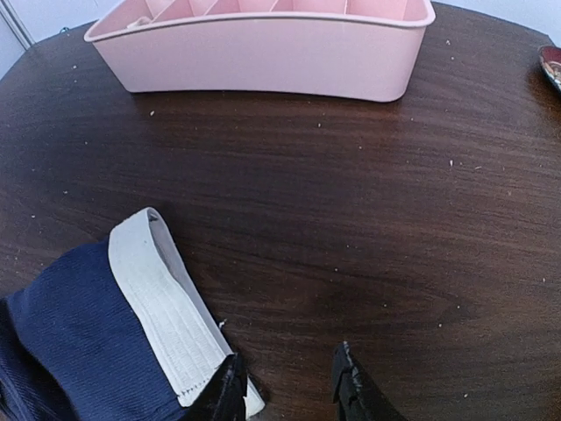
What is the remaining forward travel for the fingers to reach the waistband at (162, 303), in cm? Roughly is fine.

6

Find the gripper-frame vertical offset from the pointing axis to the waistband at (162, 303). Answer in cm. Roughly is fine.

3 down

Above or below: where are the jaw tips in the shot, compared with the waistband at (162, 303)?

below

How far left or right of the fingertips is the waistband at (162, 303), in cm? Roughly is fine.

7 to the left

